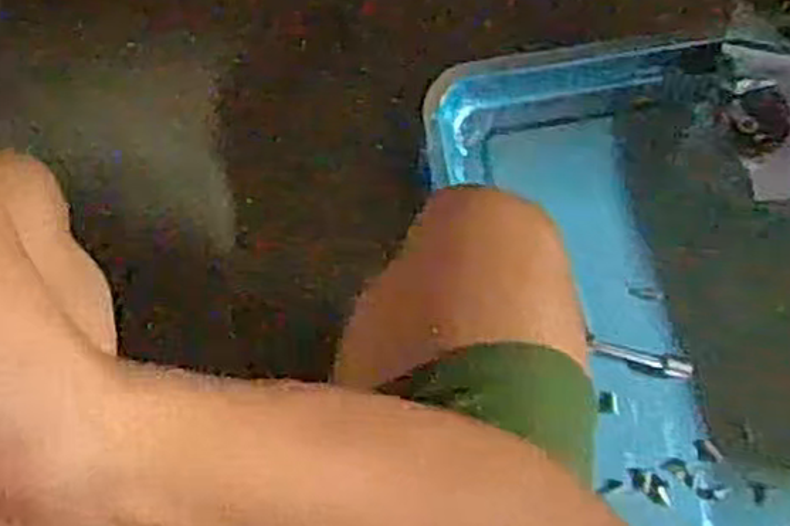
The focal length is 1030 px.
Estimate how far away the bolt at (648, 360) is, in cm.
77.5
